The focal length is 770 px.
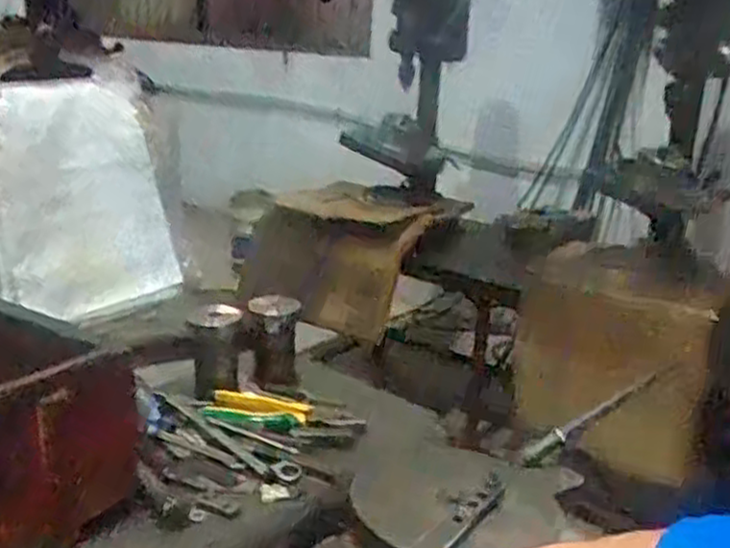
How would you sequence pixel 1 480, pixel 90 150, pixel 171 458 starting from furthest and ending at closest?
pixel 90 150, pixel 171 458, pixel 1 480

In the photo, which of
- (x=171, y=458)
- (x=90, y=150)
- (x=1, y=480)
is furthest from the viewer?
(x=90, y=150)

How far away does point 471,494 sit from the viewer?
712 mm

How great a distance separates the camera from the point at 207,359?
99.6cm

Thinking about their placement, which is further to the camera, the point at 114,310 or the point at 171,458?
the point at 114,310

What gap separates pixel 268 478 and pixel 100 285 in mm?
360

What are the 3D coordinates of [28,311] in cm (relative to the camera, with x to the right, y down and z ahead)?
(-42.1, 4.6, 96.3)

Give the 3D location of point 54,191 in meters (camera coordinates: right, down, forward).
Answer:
(-0.374, -0.099, 0.926)

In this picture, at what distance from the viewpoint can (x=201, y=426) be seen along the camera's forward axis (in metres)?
0.869

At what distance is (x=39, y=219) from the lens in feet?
3.023

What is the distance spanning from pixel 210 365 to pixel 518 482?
0.436 meters

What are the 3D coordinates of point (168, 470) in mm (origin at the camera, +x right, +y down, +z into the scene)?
(-201, 201, 786)

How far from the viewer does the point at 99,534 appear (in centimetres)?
68.8

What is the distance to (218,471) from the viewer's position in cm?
80.0

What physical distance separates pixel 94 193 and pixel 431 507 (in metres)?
0.554

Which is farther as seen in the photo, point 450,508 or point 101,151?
point 101,151

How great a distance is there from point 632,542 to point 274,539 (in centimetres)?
42.1

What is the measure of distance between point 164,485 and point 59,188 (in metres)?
0.394

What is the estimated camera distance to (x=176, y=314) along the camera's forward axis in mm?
999

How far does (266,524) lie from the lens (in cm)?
73.2

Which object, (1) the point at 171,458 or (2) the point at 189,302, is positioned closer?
(1) the point at 171,458

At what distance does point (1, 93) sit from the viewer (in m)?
0.862

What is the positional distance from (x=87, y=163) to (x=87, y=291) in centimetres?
16.0
